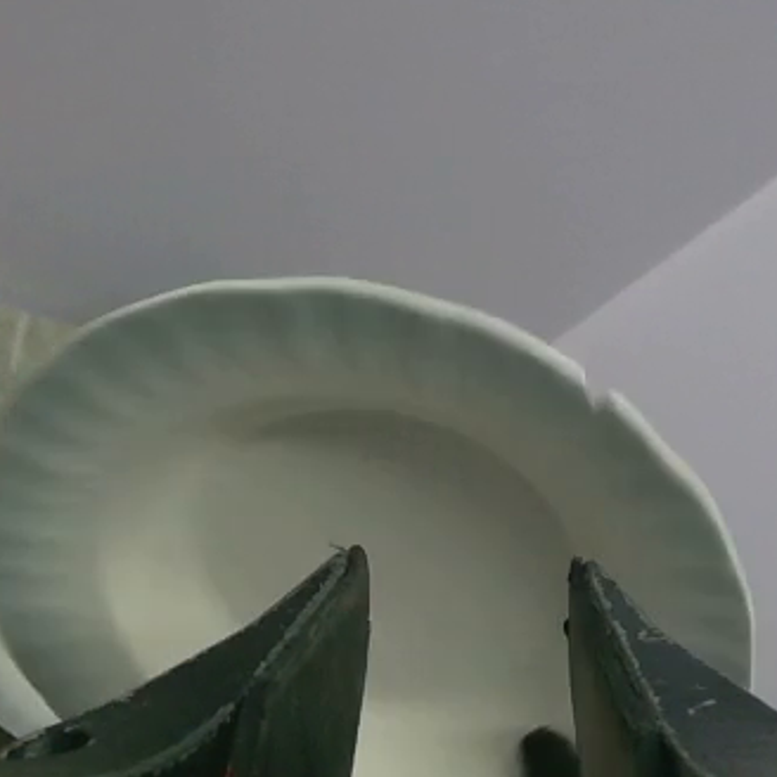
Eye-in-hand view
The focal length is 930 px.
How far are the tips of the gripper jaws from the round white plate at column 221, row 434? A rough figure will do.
Approx. 0.10 metres
